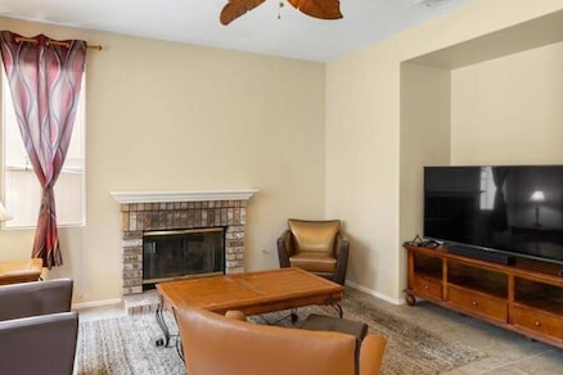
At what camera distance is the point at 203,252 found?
4.42 metres

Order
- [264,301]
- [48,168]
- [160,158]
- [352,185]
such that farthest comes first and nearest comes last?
[352,185]
[160,158]
[48,168]
[264,301]

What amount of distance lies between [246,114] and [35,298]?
3069mm

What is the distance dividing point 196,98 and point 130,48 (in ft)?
2.88

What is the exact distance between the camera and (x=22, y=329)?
5.84ft

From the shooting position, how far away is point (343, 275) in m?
4.22

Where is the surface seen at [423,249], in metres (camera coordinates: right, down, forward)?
(1.38, 0.62, 4.07)

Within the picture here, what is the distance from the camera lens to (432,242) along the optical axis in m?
4.25

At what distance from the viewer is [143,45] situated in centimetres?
402

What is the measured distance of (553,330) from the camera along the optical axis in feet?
10.1

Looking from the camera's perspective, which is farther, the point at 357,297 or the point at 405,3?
the point at 357,297

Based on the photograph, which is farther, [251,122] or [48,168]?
[251,122]

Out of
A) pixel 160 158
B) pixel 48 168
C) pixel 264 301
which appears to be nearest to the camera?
pixel 264 301

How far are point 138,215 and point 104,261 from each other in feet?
1.98

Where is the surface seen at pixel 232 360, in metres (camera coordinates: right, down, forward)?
(-0.19, 0.63, 1.40)

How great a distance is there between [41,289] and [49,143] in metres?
1.64

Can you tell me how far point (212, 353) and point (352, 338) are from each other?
0.53 m

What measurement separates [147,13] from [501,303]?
395cm

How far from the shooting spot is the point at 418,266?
4.29m

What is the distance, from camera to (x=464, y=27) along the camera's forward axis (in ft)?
11.8

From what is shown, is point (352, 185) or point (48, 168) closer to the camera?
point (48, 168)

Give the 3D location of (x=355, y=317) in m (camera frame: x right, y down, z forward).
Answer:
(0.69, 1.26, 3.87)

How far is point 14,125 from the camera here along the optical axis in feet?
11.3
